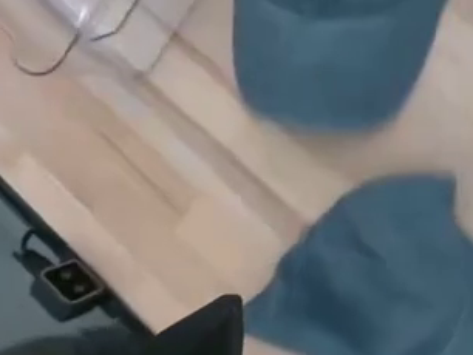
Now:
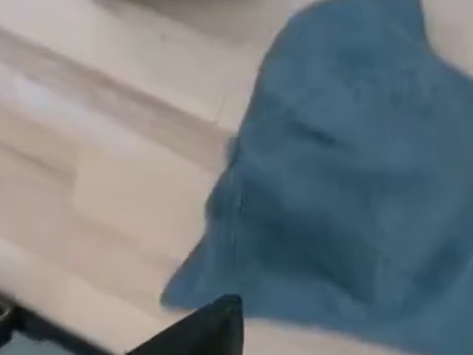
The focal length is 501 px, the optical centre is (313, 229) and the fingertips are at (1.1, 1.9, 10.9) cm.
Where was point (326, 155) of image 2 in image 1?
[371, 264]
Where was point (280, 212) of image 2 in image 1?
[329, 286]
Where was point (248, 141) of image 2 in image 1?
[319, 233]
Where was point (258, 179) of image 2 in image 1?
[319, 260]
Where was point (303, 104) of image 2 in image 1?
[365, 225]
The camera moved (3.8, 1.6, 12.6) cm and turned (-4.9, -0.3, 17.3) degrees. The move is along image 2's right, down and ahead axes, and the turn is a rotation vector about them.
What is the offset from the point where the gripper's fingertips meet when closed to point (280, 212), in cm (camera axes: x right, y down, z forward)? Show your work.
Same point in image 1: (329, 286)
Lens distortion: small
Corrected for the turn = (329, 286) rotated by (4.9, 0.3, -17.3) degrees = (341, 236)
Disparity in x = 341 − 280 = 61 px
Pixels from centre = 341 − 313 = 28 px
Depth = (focal length × move right − pixels from centre × move ahead) ÷ disparity = (501 × 3.8 − 28 × 12.6) ÷ 61 = (1903.8 − 352.8) ÷ 61 = 1551 ÷ 61 = 25.4 cm
Right of the camera = (x − centre x) × depth ÷ focal length = (280 − 313) × 25.4 ÷ 501 = -1.7 cm
Down from the camera = (y − centre y) × depth ÷ focal length = (212 − 229) × 25.4 ÷ 501 = -0.9 cm
Offset = (right, down, depth) − fingertips = (-1.7, -0.9, 25.4) − (1.1, 1.9, 10.9) = (-2.8, -2.8, 14.5) cm
Between the fingers? no
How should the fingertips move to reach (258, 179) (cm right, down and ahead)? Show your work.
Same point in image 1: (319, 260)
Lens distortion: small
Corrected for the turn = (319, 260) rotated by (4.9, 0.3, -17.3) degrees = (324, 214)
Disparity in x = 324 − 258 = 66 px
Pixels from centre = 324 − 313 = 11 px
Depth = (focal length × move right − pixels from centre × move ahead) ÷ disparity = (501 × 3.8 − 11 × 12.6) ÷ 66 = (1903.8 − 138.6) ÷ 66 = 1765.2 ÷ 66 = 26.7 cm
Right of the camera = (x − centre x) × depth ÷ focal length = (258 − 313) × 26.7 ÷ 501 = -2.9 cm
Down from the camera = (y − centre y) × depth ÷ focal length = (179 − 229) × 26.7 ÷ 501 = -2.7 cm
Offset = (right, down, depth) − fingertips = (-2.9, -2.7, 26.7) − (1.1, 1.9, 10.9) = (-4.0, -4.6, 15.8) cm
Between the fingers? no
